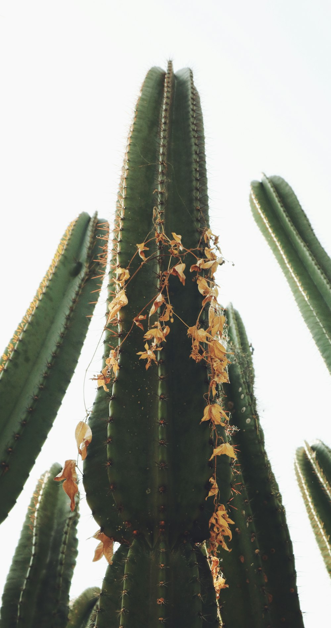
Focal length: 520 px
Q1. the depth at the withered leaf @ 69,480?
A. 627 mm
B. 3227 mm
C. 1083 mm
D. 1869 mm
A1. A

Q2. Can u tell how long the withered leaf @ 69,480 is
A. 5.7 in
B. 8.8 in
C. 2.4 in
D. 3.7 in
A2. C

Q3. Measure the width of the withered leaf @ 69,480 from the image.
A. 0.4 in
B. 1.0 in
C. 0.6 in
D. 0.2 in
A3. B

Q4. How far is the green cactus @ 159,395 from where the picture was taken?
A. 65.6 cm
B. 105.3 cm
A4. A

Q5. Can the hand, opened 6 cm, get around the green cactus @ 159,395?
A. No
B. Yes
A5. A

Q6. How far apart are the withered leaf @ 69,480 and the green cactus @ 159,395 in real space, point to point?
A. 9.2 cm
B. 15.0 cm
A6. B

